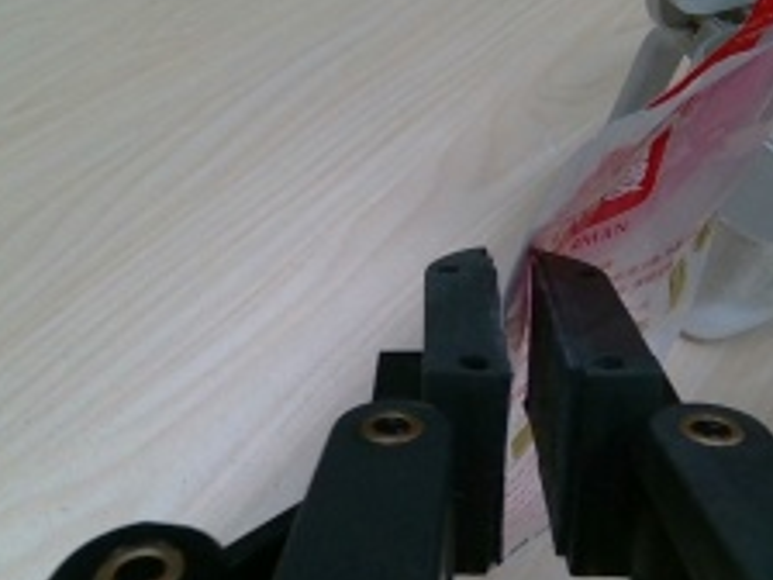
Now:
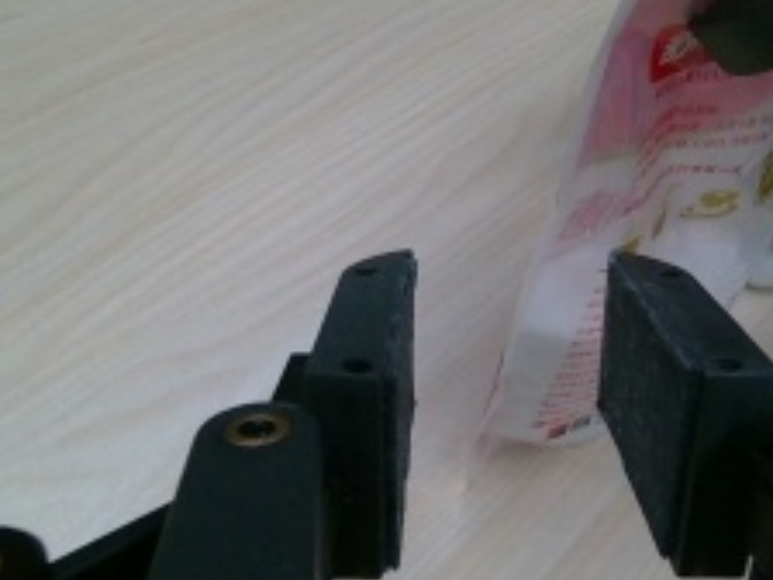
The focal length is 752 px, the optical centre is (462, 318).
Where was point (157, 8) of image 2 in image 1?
[33, 71]
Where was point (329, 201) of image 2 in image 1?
[230, 284]
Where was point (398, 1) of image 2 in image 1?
[303, 40]
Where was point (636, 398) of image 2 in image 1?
on the gripper
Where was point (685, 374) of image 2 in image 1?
on the gripper
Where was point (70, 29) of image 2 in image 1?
out of view
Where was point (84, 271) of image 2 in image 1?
out of view
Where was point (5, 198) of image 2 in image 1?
out of view
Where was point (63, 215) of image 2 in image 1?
out of view
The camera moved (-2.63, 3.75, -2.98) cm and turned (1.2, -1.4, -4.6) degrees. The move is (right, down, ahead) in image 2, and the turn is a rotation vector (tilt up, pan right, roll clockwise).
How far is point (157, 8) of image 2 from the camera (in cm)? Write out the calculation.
Same point in image 1: (33, 71)
Lens distortion: small
Corrected for the turn = (33, 71) rotated by (-1.2, 1.4, 4.6) degrees = (80, 59)
Disparity in x = 80 - 157 = -77 px
Pixels from centre = 80 - 462 = -382 px
Depth = (focal length × move right - pixels from centre × move ahead) / disparity = (752 × (-2.63) - (-382) × (-2.98)) / (-77) = (-1977.76 - 1138.36) / (-77) = -3116.12 / (-77) = 40.5 cm
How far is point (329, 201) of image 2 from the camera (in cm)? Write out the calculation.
Same point in image 1: (230, 284)
Lens distortion: small
Corrected for the turn = (230, 284) rotated by (-1.2, 1.4, 4.6) degrees = (253, 282)
Disparity in y = 282 - 201 = 81 px
Pixels from centre = 282 - 318 = -36 px
Depth = (focal length × move down - pixels from centre × move ahead) / disparity = (752 × 3.75 - (-36) × (-2.98)) / 81 = (2820 - 107.28) / 81 = 2712.72 / 81 = 33.5 cm
